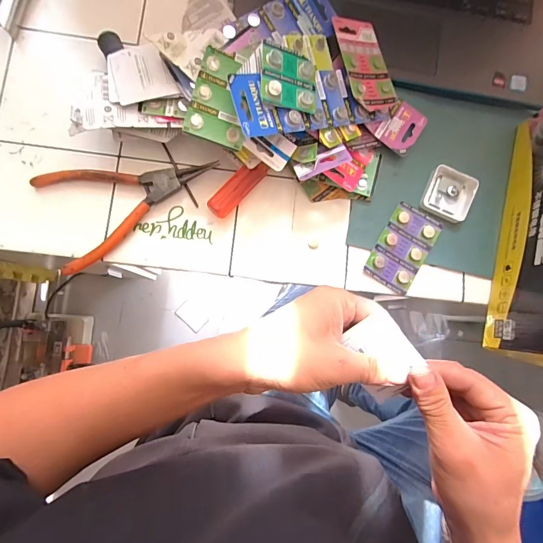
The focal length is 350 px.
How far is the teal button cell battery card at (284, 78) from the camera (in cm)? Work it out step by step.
Edge pixels: (262, 43), (314, 113)
Actual span: about 7.3 cm
Apparent span = sqrt((314 - 262)^2 + (113 - 43)^2) = 87 px
Depth = focal length * actual span / apparent span = 350 * 7.3 / 87 = 29.4 cm
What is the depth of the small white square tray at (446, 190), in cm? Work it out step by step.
Edge pixels: (459, 171), (440, 217)
Actual span: about 5.0 cm
Apparent span = sqrt((459 - 440)^2 + (217 - 171)^2) = 50 px
Depth = focal length * actual span / apparent span = 350 * 5.0 / 50 = 35.0 cm
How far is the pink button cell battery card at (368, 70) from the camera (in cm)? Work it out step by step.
Edge pixels: (347, 18), (379, 110)
Actual span: about 9.3 cm
Apparent span = sqrt((379 - 347)^2 + (110 - 18)^2) = 97 px
Depth = focal length * actual span / apparent span = 350 * 9.3 / 97 = 33.6 cm
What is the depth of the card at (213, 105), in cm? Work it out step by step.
Edge pixels: (213, 47), (213, 142)
Actual span: about 8.0 cm
Apparent span = 142 - 47 = 95 px
Depth = focal length * actual span / apparent span = 350 * 8.0 / 95 = 29.5 cm
